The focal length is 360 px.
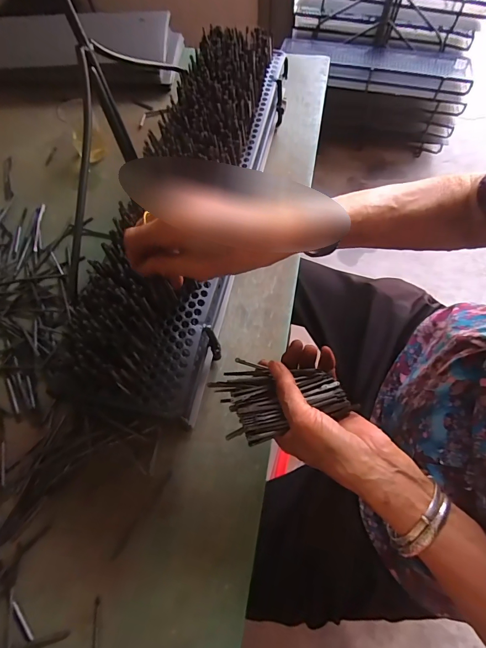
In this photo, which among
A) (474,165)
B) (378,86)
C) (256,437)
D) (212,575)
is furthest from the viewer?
(474,165)

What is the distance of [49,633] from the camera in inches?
13.15

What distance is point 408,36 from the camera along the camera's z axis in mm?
1259

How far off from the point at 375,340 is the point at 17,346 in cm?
48.3

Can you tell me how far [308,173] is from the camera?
59.3 centimetres

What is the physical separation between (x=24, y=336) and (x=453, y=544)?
0.503m

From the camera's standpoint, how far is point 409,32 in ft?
4.100

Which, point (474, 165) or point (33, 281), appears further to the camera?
point (474, 165)

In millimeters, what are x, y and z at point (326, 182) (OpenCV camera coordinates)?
(331, -565, 1417)

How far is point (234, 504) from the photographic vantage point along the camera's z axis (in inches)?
14.82

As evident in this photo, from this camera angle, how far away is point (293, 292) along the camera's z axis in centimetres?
48.3

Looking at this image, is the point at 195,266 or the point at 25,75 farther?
the point at 25,75

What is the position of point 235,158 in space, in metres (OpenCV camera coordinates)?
(-0.010, -0.217, 0.466)

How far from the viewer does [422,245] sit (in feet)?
1.216

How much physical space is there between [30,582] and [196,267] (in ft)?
1.151

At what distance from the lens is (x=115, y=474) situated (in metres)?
0.390

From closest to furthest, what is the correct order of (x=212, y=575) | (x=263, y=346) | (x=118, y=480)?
1. (x=212, y=575)
2. (x=118, y=480)
3. (x=263, y=346)

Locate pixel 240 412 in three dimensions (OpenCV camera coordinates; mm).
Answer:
(-2, 79, 320)

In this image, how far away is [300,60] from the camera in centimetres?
70.9

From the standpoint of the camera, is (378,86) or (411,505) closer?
(411,505)

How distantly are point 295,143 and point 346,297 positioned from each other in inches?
11.43

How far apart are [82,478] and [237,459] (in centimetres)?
16.9

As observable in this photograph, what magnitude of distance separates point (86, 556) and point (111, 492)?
2.37 inches
